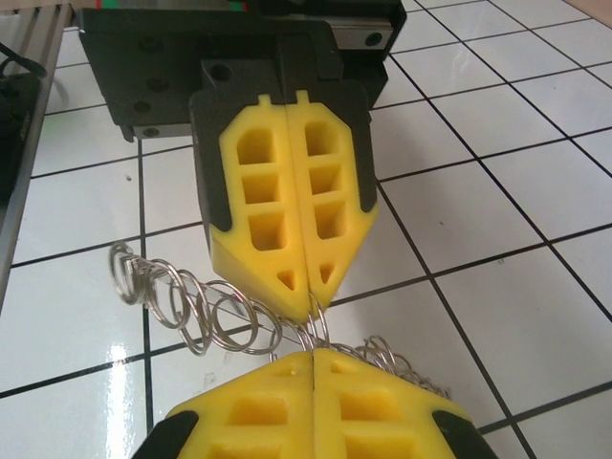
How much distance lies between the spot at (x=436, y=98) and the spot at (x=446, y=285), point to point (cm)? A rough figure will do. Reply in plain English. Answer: About 23 cm apart.
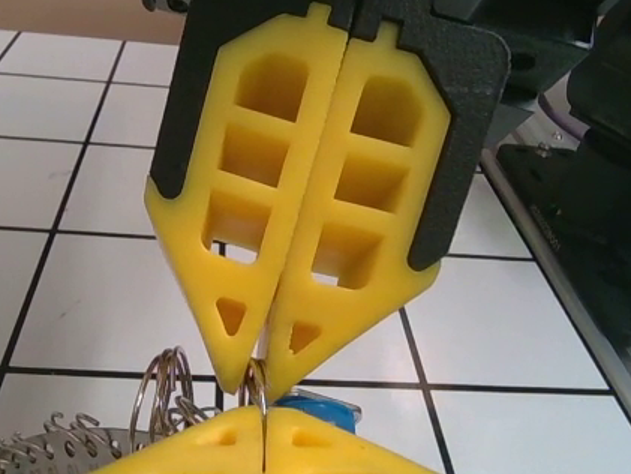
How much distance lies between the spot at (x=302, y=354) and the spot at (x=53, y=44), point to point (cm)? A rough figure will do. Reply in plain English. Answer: About 53 cm apart.
